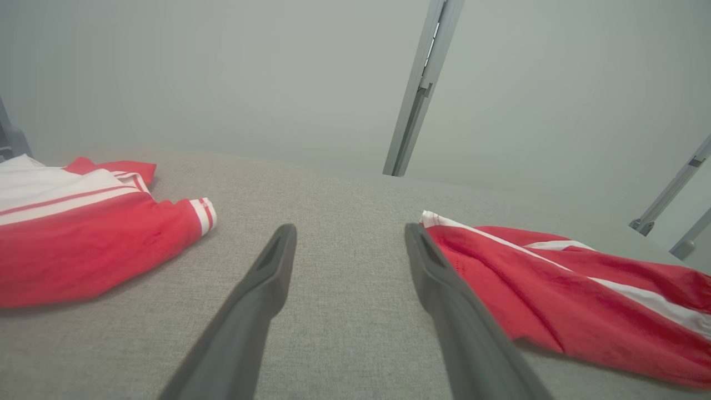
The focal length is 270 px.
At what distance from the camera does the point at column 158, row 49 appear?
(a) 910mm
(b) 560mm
(b)
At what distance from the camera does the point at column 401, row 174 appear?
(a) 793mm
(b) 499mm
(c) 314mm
(a)
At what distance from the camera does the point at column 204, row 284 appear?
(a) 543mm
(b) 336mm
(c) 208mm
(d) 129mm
(c)
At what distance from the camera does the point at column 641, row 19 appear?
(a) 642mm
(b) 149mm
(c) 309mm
(a)
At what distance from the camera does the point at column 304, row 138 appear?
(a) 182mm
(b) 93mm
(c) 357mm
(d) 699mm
(d)
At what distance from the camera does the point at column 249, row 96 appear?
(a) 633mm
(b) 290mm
(a)
